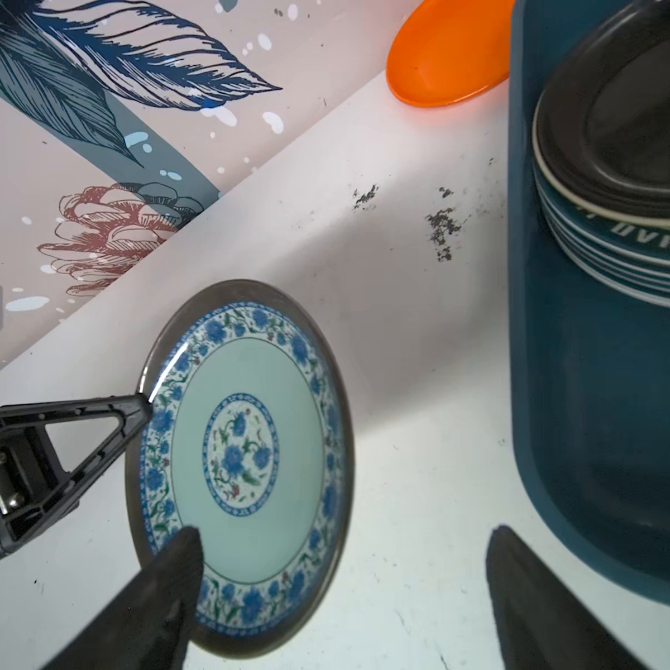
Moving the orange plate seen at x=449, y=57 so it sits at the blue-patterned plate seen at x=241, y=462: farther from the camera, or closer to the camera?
closer
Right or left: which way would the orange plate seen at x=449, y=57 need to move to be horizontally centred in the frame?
left
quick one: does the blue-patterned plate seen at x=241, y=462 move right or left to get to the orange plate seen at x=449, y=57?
right
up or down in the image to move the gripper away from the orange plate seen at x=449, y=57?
down
